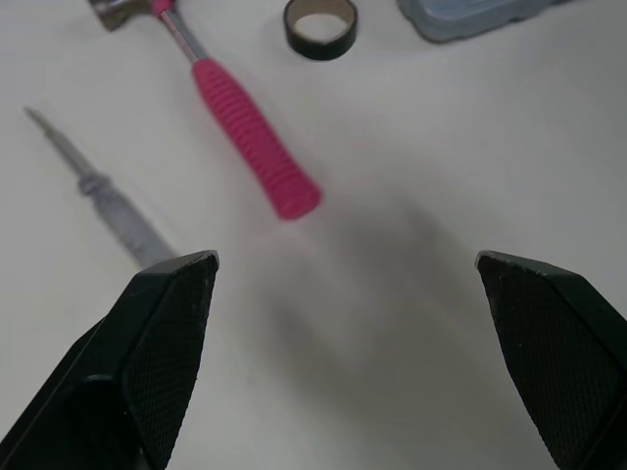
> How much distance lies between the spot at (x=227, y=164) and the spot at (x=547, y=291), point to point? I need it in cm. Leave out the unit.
16.0
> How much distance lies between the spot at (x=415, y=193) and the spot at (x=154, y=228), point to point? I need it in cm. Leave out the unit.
12.8
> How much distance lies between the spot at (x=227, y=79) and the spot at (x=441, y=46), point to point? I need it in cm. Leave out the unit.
12.1
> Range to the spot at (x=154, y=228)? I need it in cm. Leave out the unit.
18.4
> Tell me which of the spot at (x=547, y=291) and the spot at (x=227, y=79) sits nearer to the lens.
spot at (x=547, y=291)
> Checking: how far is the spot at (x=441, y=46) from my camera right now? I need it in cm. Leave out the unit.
21.7
